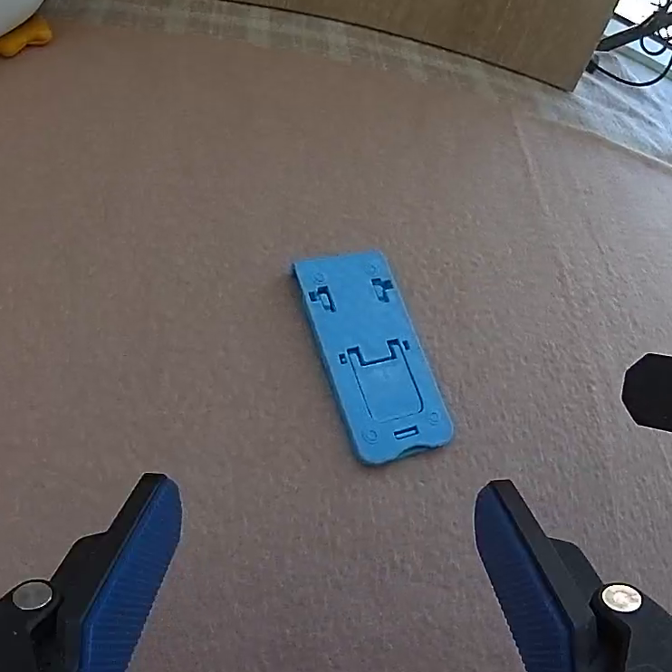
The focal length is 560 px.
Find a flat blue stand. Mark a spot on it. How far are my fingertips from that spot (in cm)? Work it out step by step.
Where the fingertips would meet: pixel (328, 481), depth ~ 13.1 cm
Flat blue stand: pixel (372, 358), depth ~ 19.2 cm
Forward = object depth - fingertip depth = 19.2 - 13.1 = 6.1 cm
Right of the fingertips ~ 1.5 cm
Down from the fingertips ~ -2.7 cm
Straight-line distance = sqrt(forward**2 + right**2 + down**2) = sqrt(6.1**2 + 1.5**2 + (-2.7)**2) = 6.8 cm
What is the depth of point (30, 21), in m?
0.230
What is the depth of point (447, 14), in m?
0.314
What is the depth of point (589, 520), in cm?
19.0
